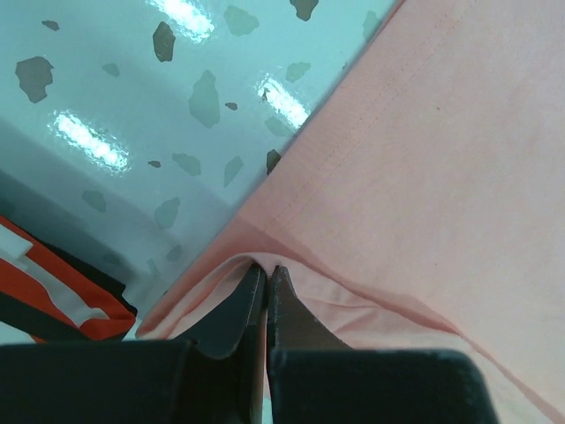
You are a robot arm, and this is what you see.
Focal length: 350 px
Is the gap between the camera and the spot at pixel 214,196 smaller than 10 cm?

No

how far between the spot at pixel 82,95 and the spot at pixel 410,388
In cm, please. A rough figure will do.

They're about 15 cm apart.

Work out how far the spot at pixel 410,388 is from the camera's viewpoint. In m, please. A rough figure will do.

0.03 m or so.

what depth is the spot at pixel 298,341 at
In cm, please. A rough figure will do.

Roughly 7 cm.

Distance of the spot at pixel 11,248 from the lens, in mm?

111 mm.

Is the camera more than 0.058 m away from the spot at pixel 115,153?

Yes

